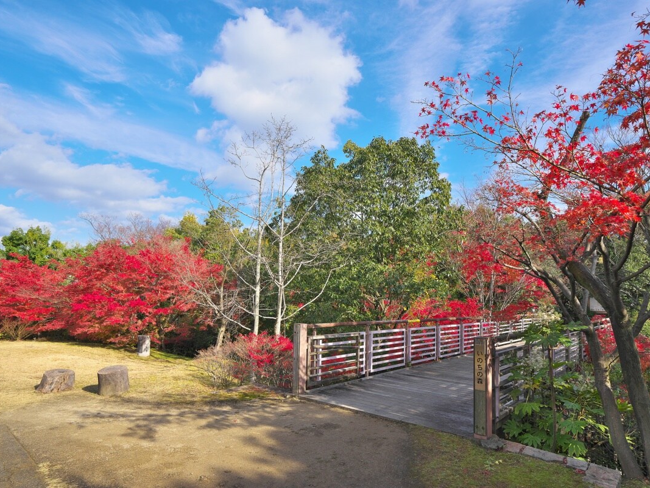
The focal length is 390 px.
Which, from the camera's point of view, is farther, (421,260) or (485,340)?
(421,260)

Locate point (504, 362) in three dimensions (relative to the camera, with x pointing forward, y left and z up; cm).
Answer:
(463, -217, -143)

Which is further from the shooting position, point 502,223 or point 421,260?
point 421,260

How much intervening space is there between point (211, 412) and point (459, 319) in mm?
7639

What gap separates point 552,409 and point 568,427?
27cm

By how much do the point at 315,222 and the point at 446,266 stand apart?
3497mm

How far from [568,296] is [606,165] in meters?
1.69

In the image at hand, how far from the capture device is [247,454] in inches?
149

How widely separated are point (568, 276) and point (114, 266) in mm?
11825

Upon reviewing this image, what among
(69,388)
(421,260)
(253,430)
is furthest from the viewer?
(421,260)

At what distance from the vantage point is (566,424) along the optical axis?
399cm

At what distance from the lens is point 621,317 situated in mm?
4382

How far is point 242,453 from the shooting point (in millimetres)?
3812

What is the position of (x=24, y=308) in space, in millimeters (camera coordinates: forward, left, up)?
(13195, 9900, -2137)

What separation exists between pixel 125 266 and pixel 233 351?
20.7 feet

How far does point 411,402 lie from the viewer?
5.63 m

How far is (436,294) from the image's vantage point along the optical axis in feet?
31.0

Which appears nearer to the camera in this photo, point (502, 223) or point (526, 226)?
point (526, 226)

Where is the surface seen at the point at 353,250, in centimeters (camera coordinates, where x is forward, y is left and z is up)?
(968, -71, -16)

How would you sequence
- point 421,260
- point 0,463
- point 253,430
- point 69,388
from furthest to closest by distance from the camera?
point 421,260
point 69,388
point 253,430
point 0,463

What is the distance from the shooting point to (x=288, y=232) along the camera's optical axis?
945 cm

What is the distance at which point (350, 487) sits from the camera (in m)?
3.17

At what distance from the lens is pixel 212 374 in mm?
7350
